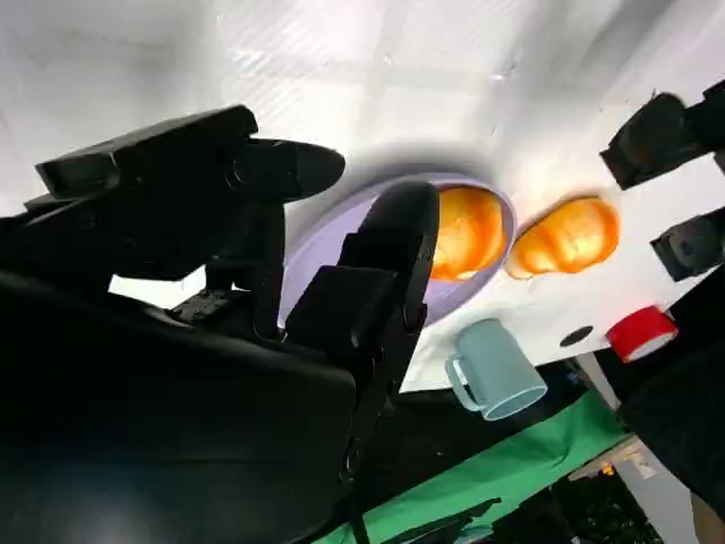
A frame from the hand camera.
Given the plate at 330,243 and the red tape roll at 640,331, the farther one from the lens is the red tape roll.
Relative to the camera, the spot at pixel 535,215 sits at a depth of 38.7 centimeters.
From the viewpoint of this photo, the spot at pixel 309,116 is 24.3 centimeters away.
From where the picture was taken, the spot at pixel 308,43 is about 21.4 centimeters away.
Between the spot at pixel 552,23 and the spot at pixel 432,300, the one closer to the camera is the spot at pixel 552,23.
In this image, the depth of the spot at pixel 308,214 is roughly 29.6 centimeters.
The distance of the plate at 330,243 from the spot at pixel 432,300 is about 13.2 centimeters.
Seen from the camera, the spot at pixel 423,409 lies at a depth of 95.9 centimeters.
